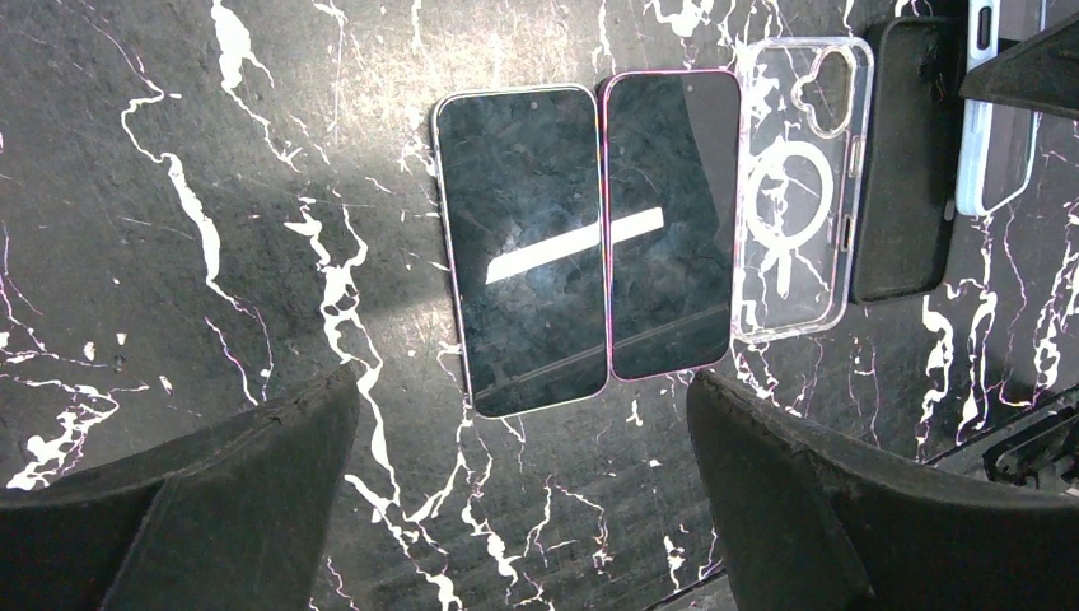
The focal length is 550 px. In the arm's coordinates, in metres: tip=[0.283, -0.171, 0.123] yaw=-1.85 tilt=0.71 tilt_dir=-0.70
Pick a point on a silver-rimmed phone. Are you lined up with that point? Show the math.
Silver-rimmed phone: at (522, 248)
Going straight down, the gripper lands at: (448, 297)
Error right in the picture ≈ 0.033 m
Error up in the picture ≈ 0.021 m
Picture right, in the arm's axes = (cos(yaw), sin(yaw)) = (cos(-1.85), sin(-1.85)) = (-0.276, -0.961)
Picture up, in the arm's axes = (-sin(yaw), cos(yaw)) = (0.961, -0.276)
Move = error right * picture right + error up * picture up = 0.033 * (-0.276, -0.961) + 0.021 * (0.961, -0.276) = (0.011, -0.038) m
Target = tip + move = (0.283, -0.171) + (0.011, -0.038) = (0.294, -0.209) m
Distance to move = sqrt(0.011^2 + (-0.038)^2) = 0.040 m
Lined up (within 0.02 m)? 0.040 >= 0.02, so no
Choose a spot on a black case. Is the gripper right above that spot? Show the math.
Black case: at (907, 153)
Going straight down, the gripper lands at: (448, 297)
Error right in the picture ≈ 0.258 m
Error up in the picture ≈ 0.065 m
Picture right, in the arm's axes = (cos(yaw), sin(yaw)) = (cos(-1.85), sin(-1.85)) = (-0.276, -0.961)
Picture up, in the arm's axes = (-sin(yaw), cos(yaw)) = (0.961, -0.276)
Move = error right * picture right + error up * picture up = 0.258 * (-0.276, -0.961) + 0.065 * (0.961, -0.276) = (-0.009, -0.266) m
Target = tip + move = (0.283, -0.171) + (-0.009, -0.266) = (0.274, -0.437) m
Distance to move = sqrt((-0.009)^2 + (-0.266)^2) = 0.266 m
Lined up (within 0.02 m)? 0.266 >= 0.02, so no
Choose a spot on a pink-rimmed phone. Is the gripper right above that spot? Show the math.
Pink-rimmed phone: at (671, 223)
Going straight down, the gripper lands at: (448, 297)
Error right in the picture ≈ 0.108 m
Error up in the picture ≈ 0.030 m
Picture right, in the arm's axes = (cos(yaw), sin(yaw)) = (cos(-1.85), sin(-1.85)) = (-0.276, -0.961)
Picture up, in the arm's axes = (-sin(yaw), cos(yaw)) = (0.961, -0.276)
Move = error right * picture right + error up * picture up = 0.108 * (-0.276, -0.961) + 0.030 * (0.961, -0.276) = (-0.001, -0.112) m
Target = tip + move = (0.283, -0.171) + (-0.001, -0.112) = (0.282, -0.283) m
Distance to move = sqrt((-0.001)^2 + (-0.112)^2) = 0.112 m
Lined up (within 0.02 m)? 0.112 >= 0.02, so no
